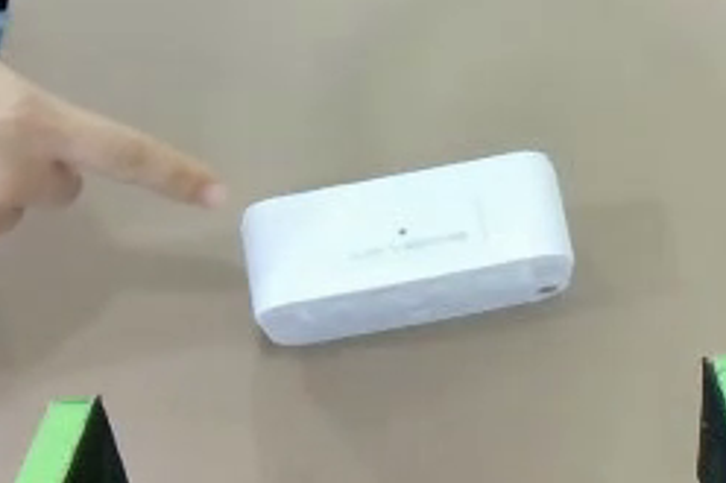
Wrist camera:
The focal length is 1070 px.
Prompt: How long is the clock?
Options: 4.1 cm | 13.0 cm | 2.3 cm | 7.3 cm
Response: 13.0 cm

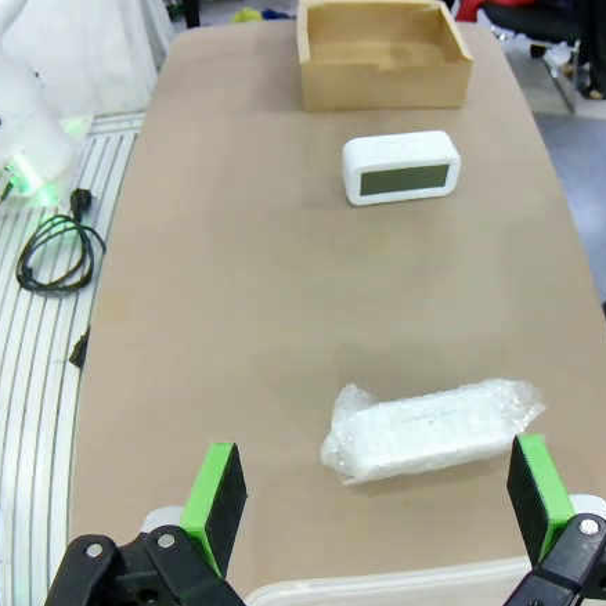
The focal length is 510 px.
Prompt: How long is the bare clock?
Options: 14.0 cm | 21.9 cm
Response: 14.0 cm

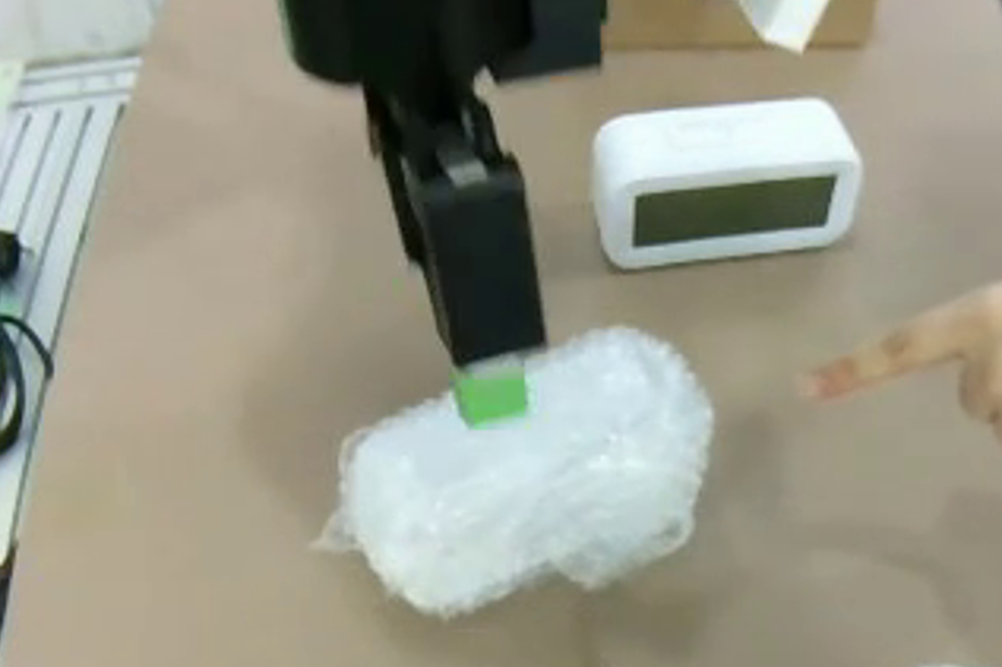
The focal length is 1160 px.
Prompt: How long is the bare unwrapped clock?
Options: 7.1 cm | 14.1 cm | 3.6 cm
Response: 14.1 cm

